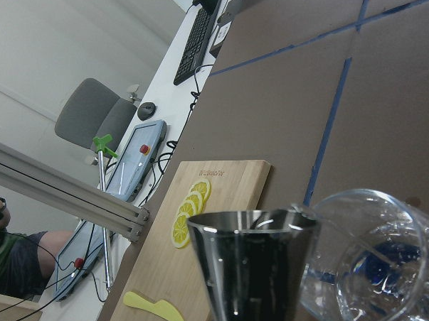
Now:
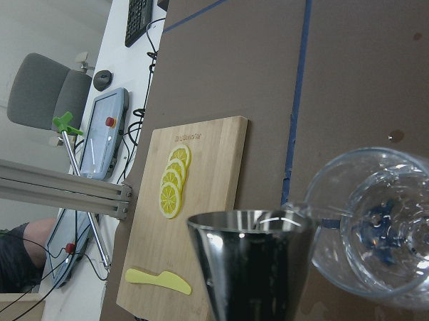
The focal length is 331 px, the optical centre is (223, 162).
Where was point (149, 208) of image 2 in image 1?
[160, 234]
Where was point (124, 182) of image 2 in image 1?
[144, 206]
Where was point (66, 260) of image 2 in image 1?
[72, 274]
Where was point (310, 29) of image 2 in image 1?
[343, 91]
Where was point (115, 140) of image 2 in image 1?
[145, 167]
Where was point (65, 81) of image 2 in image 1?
[113, 107]
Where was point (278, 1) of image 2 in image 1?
[318, 63]
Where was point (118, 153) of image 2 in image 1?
[145, 180]
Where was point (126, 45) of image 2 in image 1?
[175, 83]
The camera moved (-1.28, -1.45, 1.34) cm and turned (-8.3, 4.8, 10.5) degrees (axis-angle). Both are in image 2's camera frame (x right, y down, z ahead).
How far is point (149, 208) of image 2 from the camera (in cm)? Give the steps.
In image 1: (160, 234)
Lens distortion: small
Corrected for the turn = (160, 234) rotated by (8.3, -4.8, -10.5) degrees = (143, 199)
Disparity in y = 199 - 208 = -9 px, too small to triangulate
Estimated depth: about 59.0 cm
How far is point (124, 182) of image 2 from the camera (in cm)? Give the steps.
In image 1: (144, 206)
Lens distortion: small
Corrected for the turn = (144, 206) rotated by (8.3, -4.8, -10.5) degrees = (120, 175)
Disparity in y = 175 - 182 = -7 px, too small to triangulate
Estimated depth: about 69.6 cm
